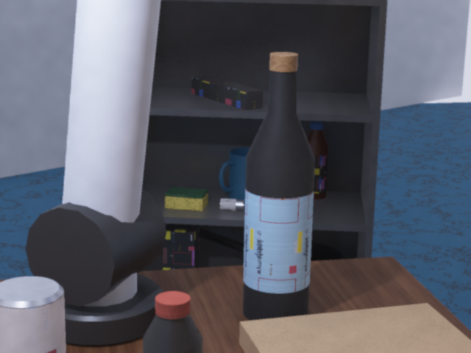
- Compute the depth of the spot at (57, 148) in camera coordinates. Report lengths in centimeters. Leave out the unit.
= 415.3
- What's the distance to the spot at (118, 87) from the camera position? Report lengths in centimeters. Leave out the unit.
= 93.7
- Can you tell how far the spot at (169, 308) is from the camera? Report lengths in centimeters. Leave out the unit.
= 79.6
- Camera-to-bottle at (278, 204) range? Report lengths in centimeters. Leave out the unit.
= 101.2
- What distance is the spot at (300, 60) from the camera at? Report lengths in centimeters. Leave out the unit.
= 212.4
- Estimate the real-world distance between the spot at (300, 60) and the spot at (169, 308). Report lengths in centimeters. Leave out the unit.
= 139.5
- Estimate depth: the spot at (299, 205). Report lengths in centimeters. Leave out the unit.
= 101.9
